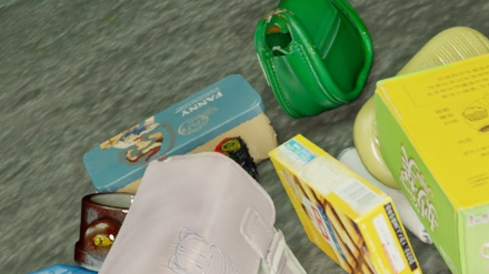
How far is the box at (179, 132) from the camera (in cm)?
93.6
